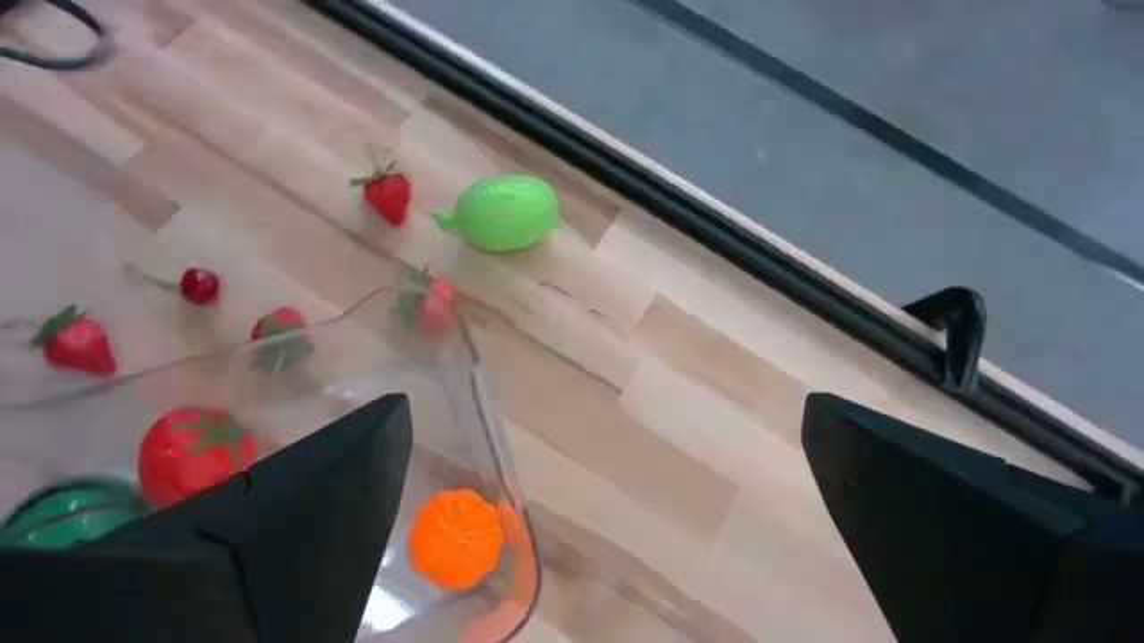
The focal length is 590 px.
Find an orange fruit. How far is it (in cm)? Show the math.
Position in the image: (458, 533)
Opposite edges: (456, 490), (456, 588)
Apparent span = 588 - 490 = 98 px
Real span ≈ 5.0 cm
Distance = focal length × real span / apparent span = 590 × 5.0 / 98 = 30.1 cm
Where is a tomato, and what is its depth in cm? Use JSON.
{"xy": [197, 447], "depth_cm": 29.6}
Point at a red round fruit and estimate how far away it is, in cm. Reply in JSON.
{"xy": [201, 284], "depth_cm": 35.6}
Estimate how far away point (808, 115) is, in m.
1.60
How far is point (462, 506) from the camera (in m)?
0.32
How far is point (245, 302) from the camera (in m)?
0.38
